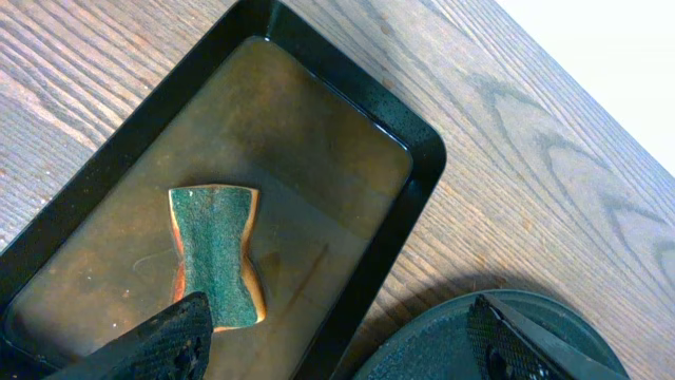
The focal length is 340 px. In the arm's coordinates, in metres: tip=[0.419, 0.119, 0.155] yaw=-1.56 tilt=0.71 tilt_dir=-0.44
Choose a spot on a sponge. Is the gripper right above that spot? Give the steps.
Sponge: at (212, 207)
Going straight down, the gripper lands at: (259, 272)
Error right in the image ≈ -0.035 m
Error up in the image ≈ 0.040 m
Image right, in the arm's axes = (cos(yaw), sin(yaw)) = (cos(-1.56), sin(-1.56)) = (0.011, -1.000)
Image up, in the arm's axes = (-sin(yaw), cos(yaw)) = (1.000, 0.011)
Move = error right × image right + error up × image up = -0.035 × (0.011, -1.000) + 0.040 × (1.000, 0.011) = (0.040, 0.035) m
Goal = tip + move = (0.419, 0.119) + (0.040, 0.035) = (0.459, 0.154) m
Length of the move = √(0.040² + 0.035²) = 0.053 m
Lined up (within 0.02 m)? 0.053 ≥ 0.02, so no
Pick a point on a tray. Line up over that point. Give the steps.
Tray: at (345, 172)
Going straight down, the gripper lands at: (259, 272)
Error right in the image ≈ 0.063 m
Error up in the image ≈ 0.077 m
Image right, in the arm's axes = (cos(yaw), sin(yaw)) = (cos(-1.56), sin(-1.56)) = (0.011, -1.000)
Image up, in the arm's axes = (-sin(yaw), cos(yaw)) = (1.000, 0.011)
Move = error right × image right + error up × image up = 0.063 × (0.011, -1.000) + 0.077 × (1.000, 0.011) = (0.078, -0.062) m
Goal = tip + move = (0.419, 0.119) + (0.078, -0.062) = (0.497, 0.057) m
Length of the move = √(0.078² + (-0.062)²) = 0.100 m
Already lined up (within 0.02 m)? 0.100 ≥ 0.02, so no
